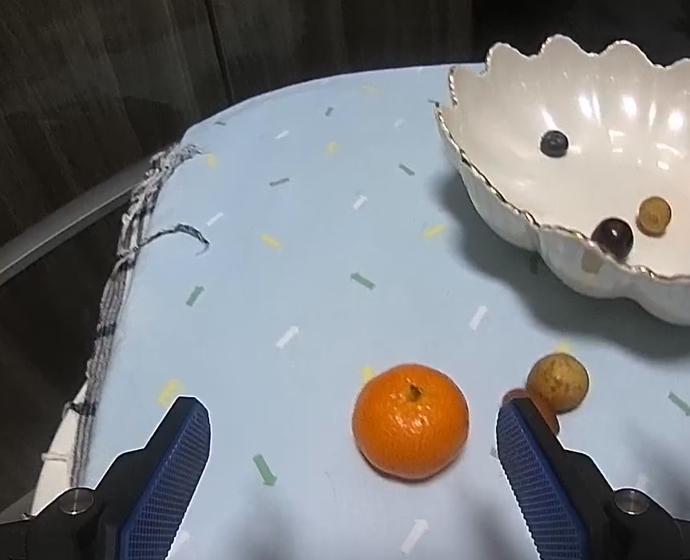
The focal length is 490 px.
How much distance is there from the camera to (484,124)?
315 millimetres

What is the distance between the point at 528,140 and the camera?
33.4 cm

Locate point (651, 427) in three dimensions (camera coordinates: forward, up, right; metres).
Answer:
(0.183, -0.067, 0.138)

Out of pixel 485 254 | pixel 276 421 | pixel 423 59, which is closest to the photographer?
pixel 276 421

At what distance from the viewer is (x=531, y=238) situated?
0.709 feet

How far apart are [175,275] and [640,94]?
37.9cm

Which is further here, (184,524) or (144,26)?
(144,26)

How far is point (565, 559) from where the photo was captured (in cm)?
6.8

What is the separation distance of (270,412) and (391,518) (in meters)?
0.073

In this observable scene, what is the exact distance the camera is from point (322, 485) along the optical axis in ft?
0.618

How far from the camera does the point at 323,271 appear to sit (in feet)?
0.905

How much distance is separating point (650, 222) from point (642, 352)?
3.50 inches

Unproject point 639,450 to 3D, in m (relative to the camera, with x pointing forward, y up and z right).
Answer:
(0.177, -0.075, 0.128)

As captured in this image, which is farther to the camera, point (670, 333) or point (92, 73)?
point (92, 73)

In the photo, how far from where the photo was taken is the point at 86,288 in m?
0.513

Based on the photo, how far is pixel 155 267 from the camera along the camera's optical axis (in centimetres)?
28.7

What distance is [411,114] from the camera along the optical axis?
0.401 metres

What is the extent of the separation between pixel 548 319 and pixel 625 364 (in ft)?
0.156

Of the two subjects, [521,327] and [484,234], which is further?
[484,234]

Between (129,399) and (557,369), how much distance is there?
0.199 m

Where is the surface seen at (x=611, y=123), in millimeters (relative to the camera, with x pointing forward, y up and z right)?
(338, 126, 214)

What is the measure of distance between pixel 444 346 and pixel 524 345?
40 millimetres

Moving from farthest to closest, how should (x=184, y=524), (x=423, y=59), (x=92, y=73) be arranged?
1. (x=423, y=59)
2. (x=92, y=73)
3. (x=184, y=524)
